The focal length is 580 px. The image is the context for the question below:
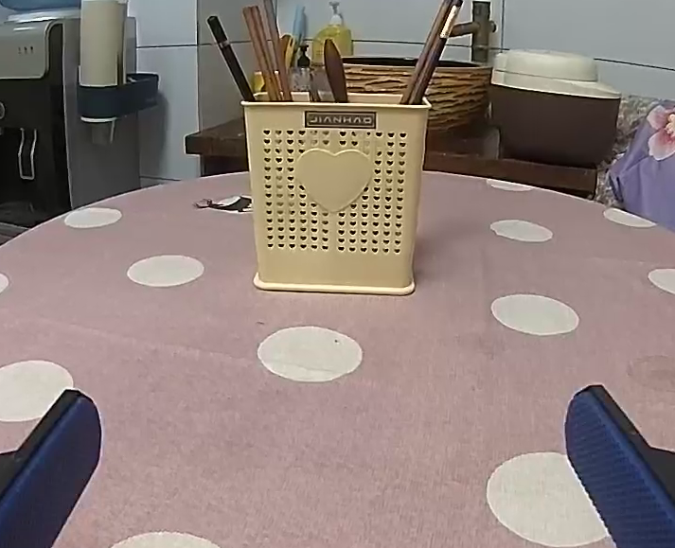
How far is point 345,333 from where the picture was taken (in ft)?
1.38

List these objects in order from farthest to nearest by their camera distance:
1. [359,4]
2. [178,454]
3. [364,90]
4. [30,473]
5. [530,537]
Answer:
[359,4]
[364,90]
[178,454]
[530,537]
[30,473]

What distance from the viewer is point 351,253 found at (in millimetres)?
469

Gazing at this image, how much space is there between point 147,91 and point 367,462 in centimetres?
100.8

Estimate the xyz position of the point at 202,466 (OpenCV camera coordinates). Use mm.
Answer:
(-70, 101, 287)

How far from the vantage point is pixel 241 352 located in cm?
39.4

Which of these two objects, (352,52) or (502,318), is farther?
(352,52)

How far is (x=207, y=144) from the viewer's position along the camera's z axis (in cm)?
112.3

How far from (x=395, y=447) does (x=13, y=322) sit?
311 mm

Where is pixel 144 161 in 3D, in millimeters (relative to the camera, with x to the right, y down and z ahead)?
(-442, -253, 1263)

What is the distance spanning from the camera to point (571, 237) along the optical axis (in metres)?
0.61

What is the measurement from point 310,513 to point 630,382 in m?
0.23

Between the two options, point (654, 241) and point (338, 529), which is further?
point (654, 241)

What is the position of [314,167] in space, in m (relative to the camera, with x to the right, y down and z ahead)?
(-0.017, -0.081, 0.438)

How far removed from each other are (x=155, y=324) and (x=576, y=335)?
0.32 m

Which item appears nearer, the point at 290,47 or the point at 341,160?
the point at 341,160

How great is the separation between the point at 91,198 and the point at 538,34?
1.10 m

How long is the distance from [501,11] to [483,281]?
3.403ft

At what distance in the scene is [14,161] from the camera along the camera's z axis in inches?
41.73

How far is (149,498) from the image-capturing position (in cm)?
26.2

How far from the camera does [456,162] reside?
98.7cm

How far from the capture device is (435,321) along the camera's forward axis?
43.9cm

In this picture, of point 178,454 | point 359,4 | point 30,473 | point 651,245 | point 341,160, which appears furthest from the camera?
point 359,4
